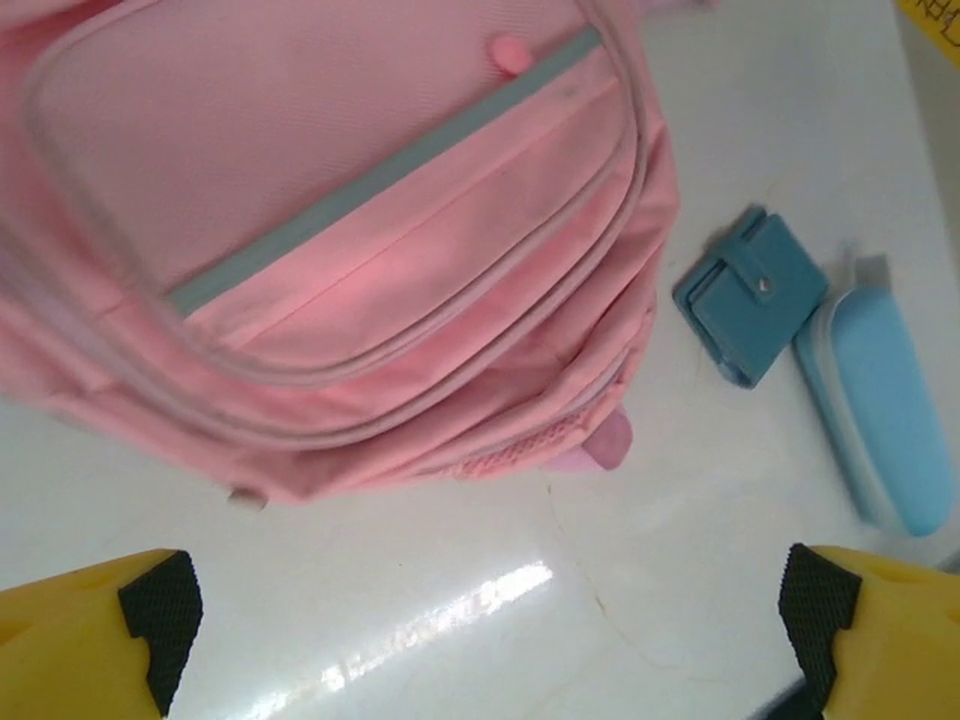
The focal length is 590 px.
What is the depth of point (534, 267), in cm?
25.1
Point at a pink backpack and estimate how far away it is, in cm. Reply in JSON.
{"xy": [327, 246], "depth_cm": 21.3}
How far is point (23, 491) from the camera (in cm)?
22.8
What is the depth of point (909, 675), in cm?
6.7
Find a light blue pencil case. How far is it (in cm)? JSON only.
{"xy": [855, 345], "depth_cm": 38.3}
